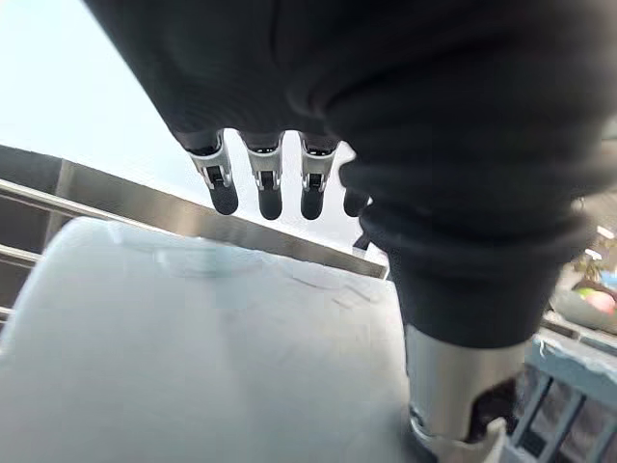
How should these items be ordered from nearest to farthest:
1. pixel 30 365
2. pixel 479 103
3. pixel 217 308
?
pixel 479 103 → pixel 30 365 → pixel 217 308

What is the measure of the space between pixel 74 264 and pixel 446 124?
0.113 meters

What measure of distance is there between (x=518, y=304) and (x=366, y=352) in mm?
47

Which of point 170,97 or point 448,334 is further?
point 170,97

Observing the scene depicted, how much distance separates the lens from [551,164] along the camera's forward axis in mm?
51

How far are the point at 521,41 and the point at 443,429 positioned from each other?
0.086 metres

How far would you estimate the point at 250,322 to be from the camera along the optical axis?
0.095 meters

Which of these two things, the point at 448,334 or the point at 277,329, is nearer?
the point at 448,334

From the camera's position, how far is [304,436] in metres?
0.074

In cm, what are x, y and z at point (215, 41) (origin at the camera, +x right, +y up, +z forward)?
(-2.2, 4.2, 6.2)

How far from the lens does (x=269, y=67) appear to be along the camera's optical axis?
0.225ft

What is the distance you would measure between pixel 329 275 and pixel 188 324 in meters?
0.052

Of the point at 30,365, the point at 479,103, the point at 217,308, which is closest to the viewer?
the point at 479,103

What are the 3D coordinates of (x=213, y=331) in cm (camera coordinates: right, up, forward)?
(-3.2, -2.8, 9.0)

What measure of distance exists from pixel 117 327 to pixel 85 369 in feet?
0.037

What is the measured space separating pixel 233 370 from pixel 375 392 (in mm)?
41

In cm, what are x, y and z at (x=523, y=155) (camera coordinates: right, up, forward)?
(3.6, 1.5, 5.1)

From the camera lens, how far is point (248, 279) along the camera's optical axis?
0.105m

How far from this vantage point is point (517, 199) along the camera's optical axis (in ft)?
0.168

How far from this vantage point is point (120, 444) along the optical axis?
6.0cm

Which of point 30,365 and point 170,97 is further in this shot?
point 170,97

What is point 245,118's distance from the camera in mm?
92

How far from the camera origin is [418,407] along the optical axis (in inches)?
3.02
